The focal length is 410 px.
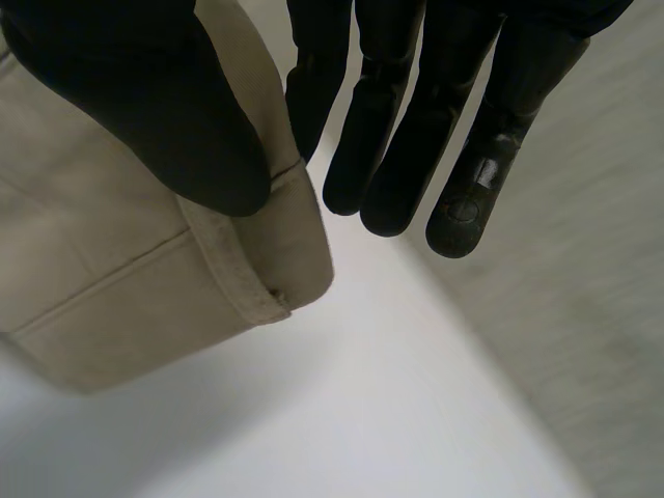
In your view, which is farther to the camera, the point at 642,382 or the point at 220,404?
the point at 642,382

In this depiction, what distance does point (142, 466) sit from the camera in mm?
195

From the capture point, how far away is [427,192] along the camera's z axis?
64.1cm

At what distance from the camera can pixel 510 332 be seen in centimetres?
59.6

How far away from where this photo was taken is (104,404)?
0.667ft

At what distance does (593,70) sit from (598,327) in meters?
0.34

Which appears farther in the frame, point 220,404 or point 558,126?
point 558,126

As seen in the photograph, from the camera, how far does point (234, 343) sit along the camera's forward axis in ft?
0.92

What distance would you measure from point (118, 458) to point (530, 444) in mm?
504

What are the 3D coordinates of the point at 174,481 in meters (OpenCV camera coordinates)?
(-0.076, 0.116, 0.199)

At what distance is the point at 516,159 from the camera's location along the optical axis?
572 mm

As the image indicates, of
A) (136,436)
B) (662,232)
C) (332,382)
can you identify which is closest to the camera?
(136,436)

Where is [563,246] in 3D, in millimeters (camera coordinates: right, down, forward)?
(320, 1, 552)

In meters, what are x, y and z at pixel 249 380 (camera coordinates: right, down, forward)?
(-0.052, 0.089, 0.269)

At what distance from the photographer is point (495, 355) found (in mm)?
610

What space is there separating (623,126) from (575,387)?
0.35m

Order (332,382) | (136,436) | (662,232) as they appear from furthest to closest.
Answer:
1. (662,232)
2. (332,382)
3. (136,436)

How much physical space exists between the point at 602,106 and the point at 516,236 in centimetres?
19.5

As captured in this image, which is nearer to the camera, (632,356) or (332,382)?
(332,382)

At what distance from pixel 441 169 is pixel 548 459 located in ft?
1.39

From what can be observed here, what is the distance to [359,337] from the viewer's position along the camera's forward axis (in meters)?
0.39

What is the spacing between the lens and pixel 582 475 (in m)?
0.56

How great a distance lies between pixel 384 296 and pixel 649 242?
0.34 m
